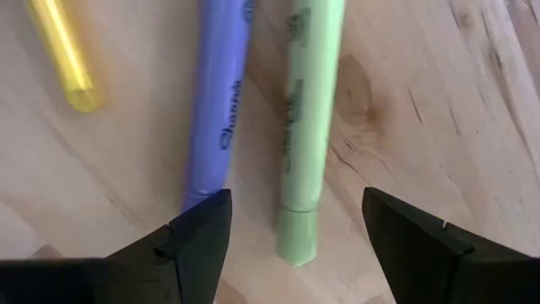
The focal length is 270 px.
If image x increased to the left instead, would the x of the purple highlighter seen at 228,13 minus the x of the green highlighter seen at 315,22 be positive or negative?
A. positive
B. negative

A

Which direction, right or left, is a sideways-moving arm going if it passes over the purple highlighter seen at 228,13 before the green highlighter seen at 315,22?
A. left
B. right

B

